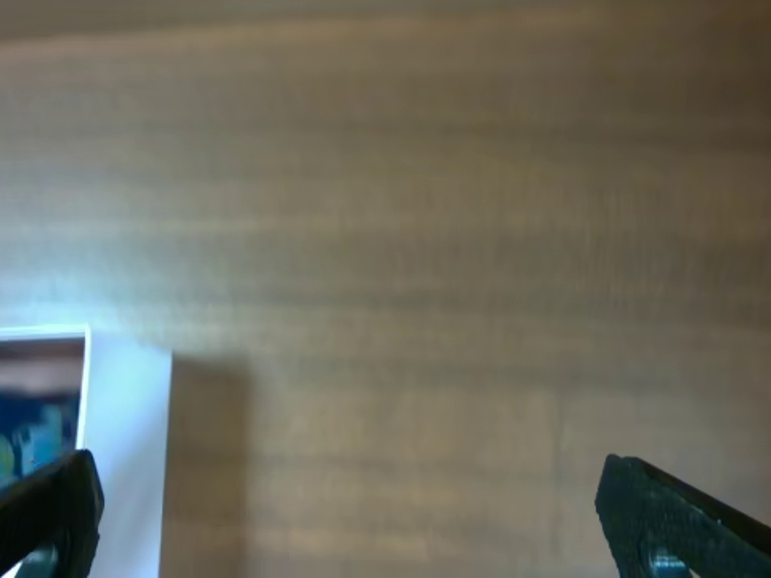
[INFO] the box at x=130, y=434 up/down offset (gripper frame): Down: 12.5 centimetres.
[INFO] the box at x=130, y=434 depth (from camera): 29.2 centimetres.
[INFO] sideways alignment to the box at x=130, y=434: Left: 13.2 centimetres.
